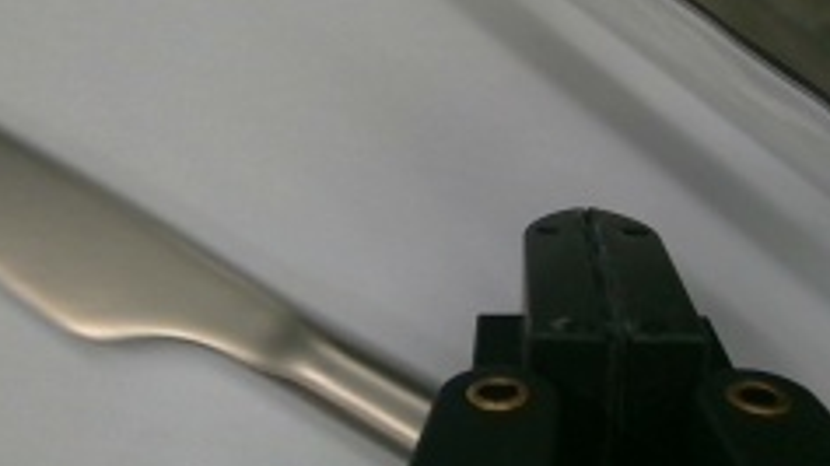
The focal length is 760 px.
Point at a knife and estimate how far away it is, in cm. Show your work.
Location: (113, 275)
Edges: (44, 314), (113, 196)
Span in the image = sqrt((113 - 44)^2 + (314 - 196)^2) = 137 px
Real span: about 2.2 cm
Distance from the camera = focal length * real span / span in the image = 760 * 2.2 / 137 = 12.2 cm
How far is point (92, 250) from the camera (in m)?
0.128
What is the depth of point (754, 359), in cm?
12.2
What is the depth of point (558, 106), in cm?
14.1
